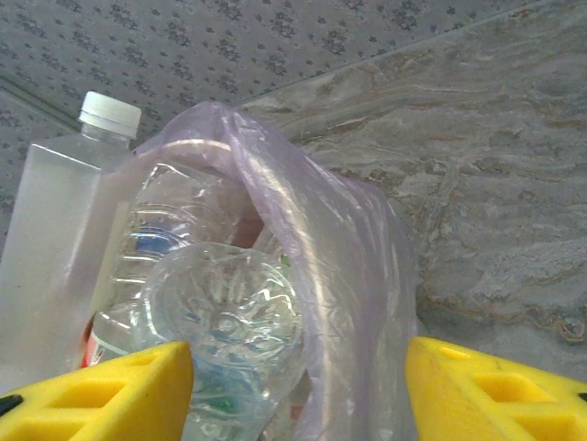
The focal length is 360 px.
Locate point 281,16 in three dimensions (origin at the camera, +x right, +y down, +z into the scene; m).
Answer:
(-0.021, -0.313, 0.546)

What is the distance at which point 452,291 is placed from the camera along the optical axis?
1.263 ft

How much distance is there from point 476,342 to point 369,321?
0.278 meters

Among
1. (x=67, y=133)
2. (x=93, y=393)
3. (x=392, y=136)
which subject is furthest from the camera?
(x=67, y=133)

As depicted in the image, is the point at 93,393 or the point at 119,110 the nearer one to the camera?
the point at 93,393

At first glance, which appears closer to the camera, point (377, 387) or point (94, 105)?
point (377, 387)

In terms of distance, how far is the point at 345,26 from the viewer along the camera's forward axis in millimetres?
547

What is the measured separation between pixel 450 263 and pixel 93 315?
1.139 ft

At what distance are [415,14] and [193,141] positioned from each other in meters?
0.464

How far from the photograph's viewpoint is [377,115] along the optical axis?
52.5cm

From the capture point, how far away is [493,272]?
14.60 inches

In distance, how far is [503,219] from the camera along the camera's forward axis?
38.4 cm

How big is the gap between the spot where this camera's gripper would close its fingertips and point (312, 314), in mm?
37

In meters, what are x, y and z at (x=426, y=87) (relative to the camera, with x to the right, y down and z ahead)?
(0.183, -0.186, 0.497)

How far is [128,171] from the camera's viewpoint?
0.206 metres

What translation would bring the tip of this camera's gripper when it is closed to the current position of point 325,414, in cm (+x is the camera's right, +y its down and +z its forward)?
(0.9, 2.9, 2.4)

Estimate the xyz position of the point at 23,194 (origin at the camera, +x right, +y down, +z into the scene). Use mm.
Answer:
(-147, -14, 193)

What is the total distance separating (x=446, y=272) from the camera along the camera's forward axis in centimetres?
39.5

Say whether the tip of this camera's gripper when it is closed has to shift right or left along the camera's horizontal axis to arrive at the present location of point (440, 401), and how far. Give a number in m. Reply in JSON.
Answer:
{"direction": "right", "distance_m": 0.029}

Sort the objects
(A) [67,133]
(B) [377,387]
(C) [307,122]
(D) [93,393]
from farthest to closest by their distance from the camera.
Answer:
(A) [67,133] → (C) [307,122] → (B) [377,387] → (D) [93,393]

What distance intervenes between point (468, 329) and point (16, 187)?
0.891 m

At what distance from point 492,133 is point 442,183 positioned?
8.2 cm

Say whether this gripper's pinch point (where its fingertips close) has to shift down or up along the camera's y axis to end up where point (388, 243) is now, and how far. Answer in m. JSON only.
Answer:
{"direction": "up", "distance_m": 0.025}

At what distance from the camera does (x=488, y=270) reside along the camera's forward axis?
0.374 metres

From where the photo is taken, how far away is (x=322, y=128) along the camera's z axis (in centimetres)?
57.2

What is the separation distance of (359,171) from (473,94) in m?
0.173
